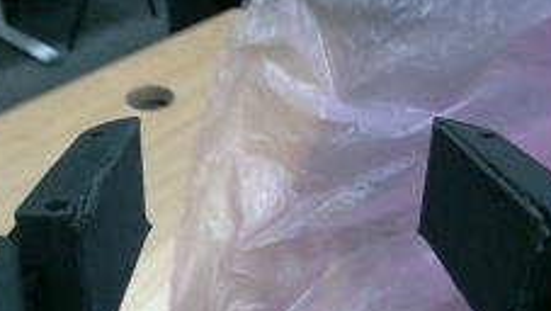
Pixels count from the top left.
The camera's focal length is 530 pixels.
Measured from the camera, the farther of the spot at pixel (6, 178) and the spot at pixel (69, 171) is the spot at pixel (6, 178).
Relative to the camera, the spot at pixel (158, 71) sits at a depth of five hundred eighty-two millimetres.
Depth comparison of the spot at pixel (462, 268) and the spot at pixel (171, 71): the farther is the spot at pixel (171, 71).
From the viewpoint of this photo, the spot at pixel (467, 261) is ninety-two millimetres away.
